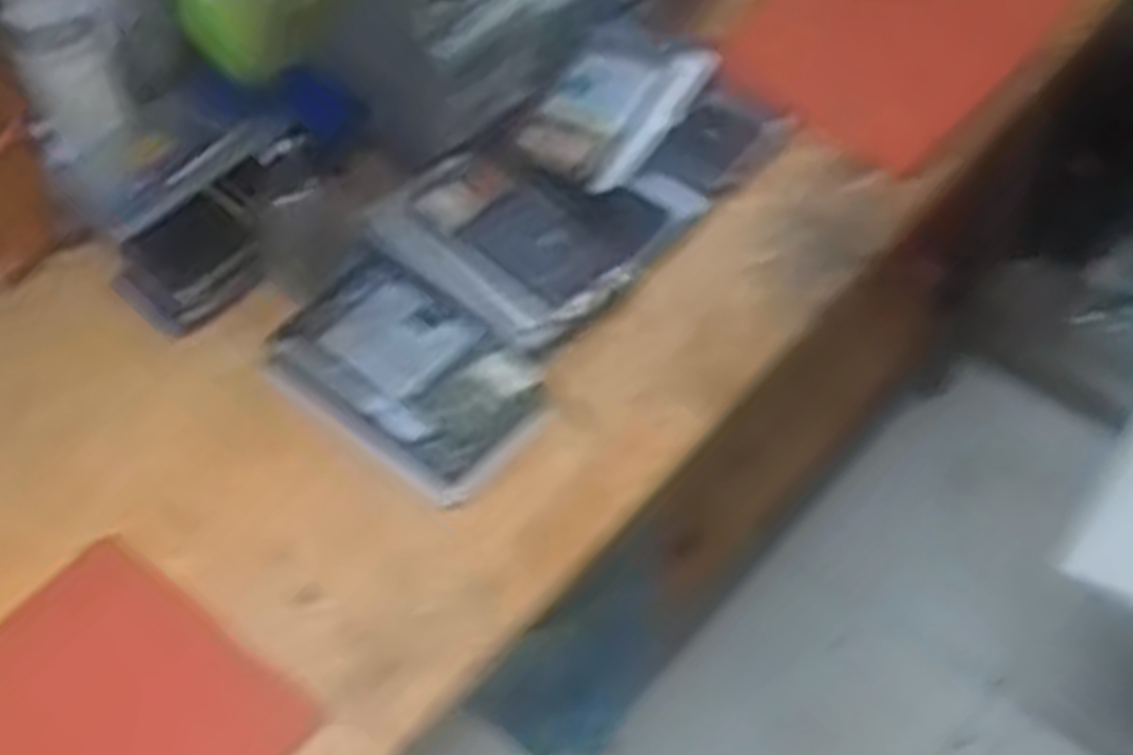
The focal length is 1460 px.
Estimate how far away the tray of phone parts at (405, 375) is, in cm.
99.8
